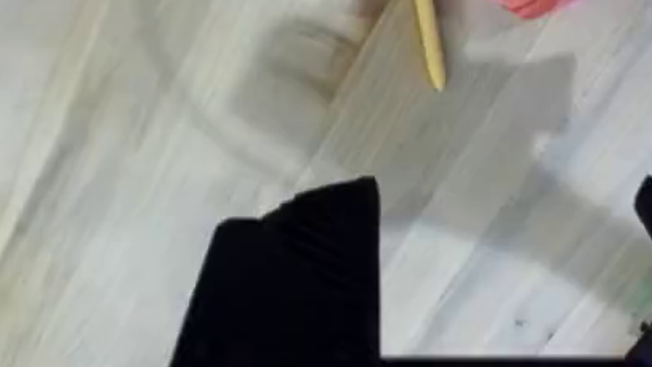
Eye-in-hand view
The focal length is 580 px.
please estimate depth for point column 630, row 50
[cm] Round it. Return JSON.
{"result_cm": 35}

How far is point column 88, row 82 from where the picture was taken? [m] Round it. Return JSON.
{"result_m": 0.37}

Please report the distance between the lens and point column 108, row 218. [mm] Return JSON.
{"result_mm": 402}

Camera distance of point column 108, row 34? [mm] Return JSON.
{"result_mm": 360}

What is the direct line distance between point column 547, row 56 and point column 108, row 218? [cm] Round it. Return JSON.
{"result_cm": 30}

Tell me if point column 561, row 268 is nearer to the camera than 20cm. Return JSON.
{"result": false}

